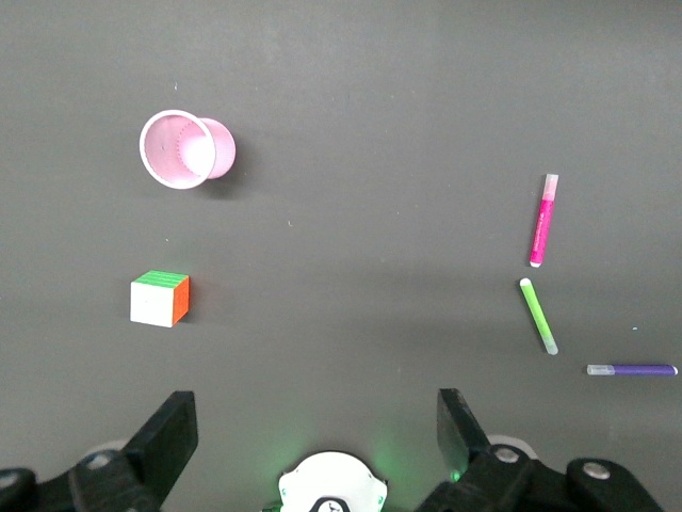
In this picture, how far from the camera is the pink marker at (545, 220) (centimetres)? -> 57.9
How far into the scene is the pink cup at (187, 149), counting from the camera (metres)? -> 0.568
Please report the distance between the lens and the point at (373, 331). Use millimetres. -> 641
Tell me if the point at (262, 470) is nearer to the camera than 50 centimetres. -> nope
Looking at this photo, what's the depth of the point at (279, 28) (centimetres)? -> 53.4
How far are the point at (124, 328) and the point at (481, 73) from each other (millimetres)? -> 650
